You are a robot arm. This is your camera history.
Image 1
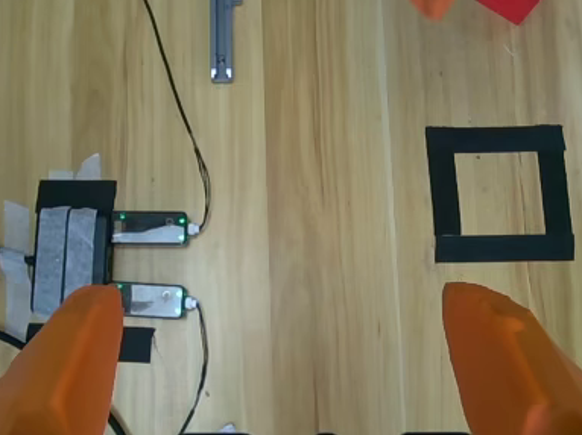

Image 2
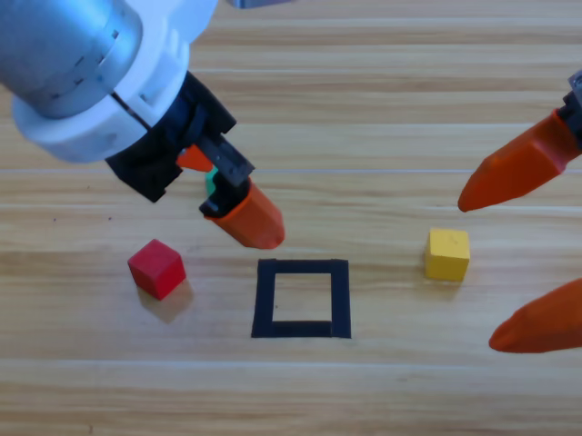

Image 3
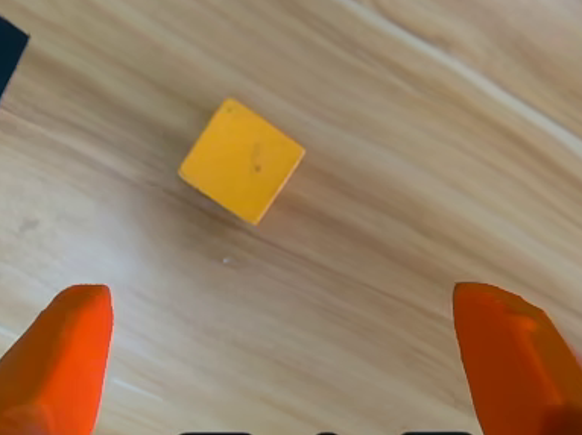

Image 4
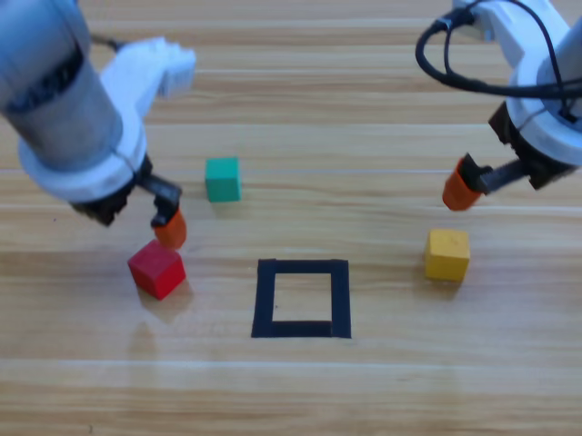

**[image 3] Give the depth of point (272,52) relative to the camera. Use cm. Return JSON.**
{"estimate_cm": 28.9}

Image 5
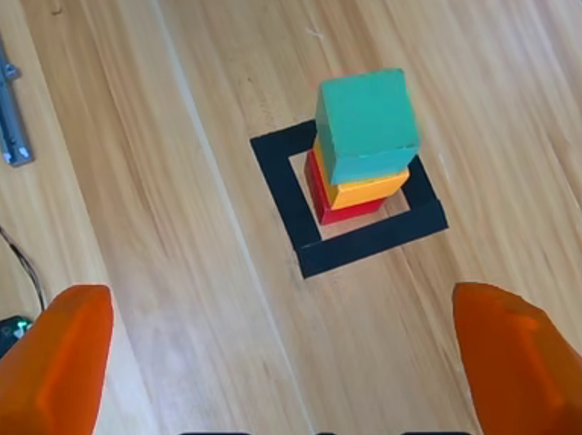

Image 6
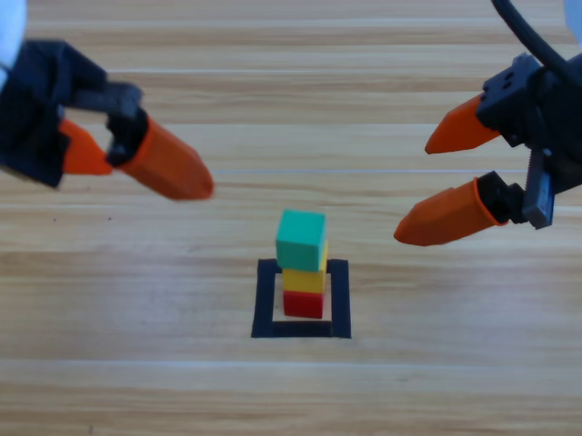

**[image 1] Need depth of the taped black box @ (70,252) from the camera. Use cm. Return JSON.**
{"estimate_cm": 39.9}

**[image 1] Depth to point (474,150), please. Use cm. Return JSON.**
{"estimate_cm": 45.4}

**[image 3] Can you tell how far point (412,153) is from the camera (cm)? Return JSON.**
{"estimate_cm": 30.7}

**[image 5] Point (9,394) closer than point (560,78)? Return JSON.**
{"estimate": true}

